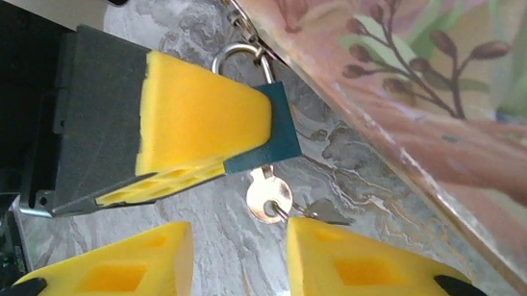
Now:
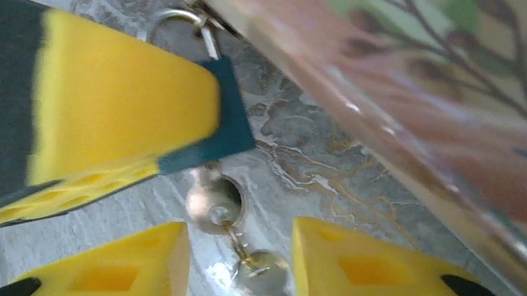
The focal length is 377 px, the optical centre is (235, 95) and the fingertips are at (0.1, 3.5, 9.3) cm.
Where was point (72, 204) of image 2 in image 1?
[159, 193]
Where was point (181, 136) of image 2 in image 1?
[242, 144]
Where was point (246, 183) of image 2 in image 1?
[308, 201]
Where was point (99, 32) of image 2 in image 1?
[184, 66]
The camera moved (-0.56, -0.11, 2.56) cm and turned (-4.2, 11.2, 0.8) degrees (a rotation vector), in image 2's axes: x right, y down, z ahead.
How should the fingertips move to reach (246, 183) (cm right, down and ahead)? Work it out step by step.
Match in image 1: (308, 201)
Lens distortion: small
Corrected for the turn = (308, 201) rotated by (4.2, -11.2, -0.8) degrees = (234, 170)
Shift in y = 170 - 183 = -13 px
Pixels from centre = 170 - 95 = 75 px
Depth = (focal length * move down - pixels from centre * move ahead) / shift = (377 * (-0.11) - 75 * 2.56) / (-13) = (-41.47 - 192) / (-13) = -233.47 / (-13) = 18.0 cm
Right of the camera = (x - centre x) * depth / focal length = (246 - 235) * 18.0 / 377 = 0.5 cm
Down from the camera = (y - centre y) * depth / focal length = (183 - 95) * 18.0 / 377 = 4.2 cm
Offset = (right, down, depth) - fingertips = (0.5, 4.2, 18.0) - (0.1, 3.5, 9.3) = (0.4, 0.7, 8.7) cm
Between the fingers? no
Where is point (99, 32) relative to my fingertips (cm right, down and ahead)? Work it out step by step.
Match in image 1: (184, 66)
Lens distortion: small
Corrected for the turn = (184, 66) rotated by (4.2, -11.2, -0.8) degrees = (104, 37)
Shift in x = 104 - 99 = 5 px, too small to triangulate
Depth by eye ~ 7.6 cm
Right of the camera = (x - centre x) * depth / focal length = (99 - 235) * 7.6 / 377 = -2.7 cm
Down from the camera = (y - centre y) * depth / focal length = (32 - 95) * 7.6 / 377 = -1.3 cm
Offset = (right, down, depth) - fingertips = (-2.7, -1.3, 7.6) - (0.1, 3.5, 9.3) = (-2.8, -4.8, -1.7) cm
Between the fingers? no
